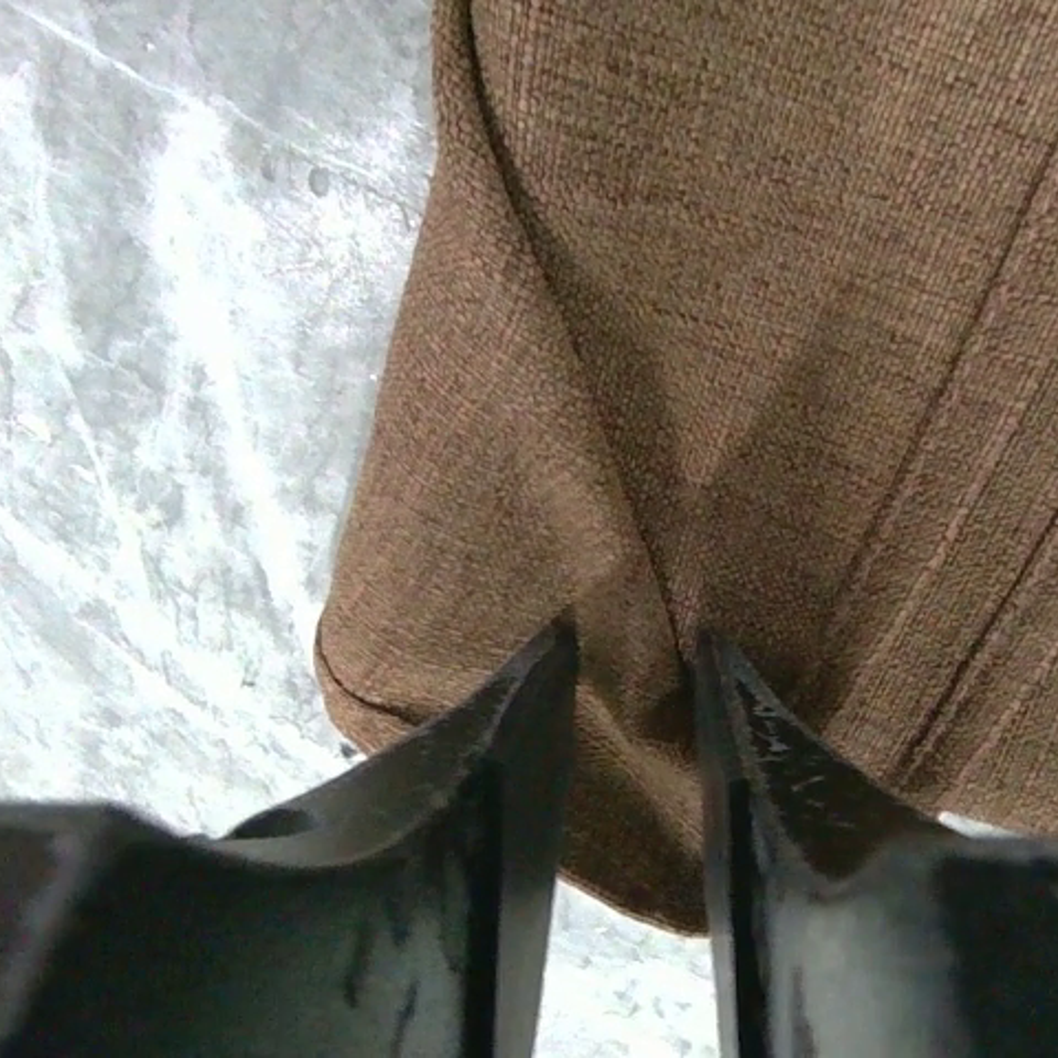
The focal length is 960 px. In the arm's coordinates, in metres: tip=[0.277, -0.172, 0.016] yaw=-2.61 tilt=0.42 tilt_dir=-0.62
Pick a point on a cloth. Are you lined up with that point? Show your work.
Cloth: at (995, 351)
Spot straight below the gripper: (633, 646)
Offset right in the picture ≈ 0.047 m
Offset up in the picture ≈ 0.052 m
Picture right, in the arm's axes = (cos(yaw), sin(yaw)) = (cos(-2.61), sin(-2.61)) = (-0.862, -0.507)
Picture up, in the arm's axes = (-sin(yaw), cos(yaw)) = (0.507, -0.862)
Move = offset right × picture right + offset up × picture up = 0.047 × (-0.862, -0.507) + 0.052 × (0.507, -0.862) = (-0.014, -0.069) m
Target = tip + move = (0.277, -0.172) + (-0.014, -0.069) = (0.263, -0.241) m
Distance to move = √((-0.014)² + (-0.069)²) = 0.070 m
Lined up (within 0.02 m)? 0.070 ≥ 0.02, so no
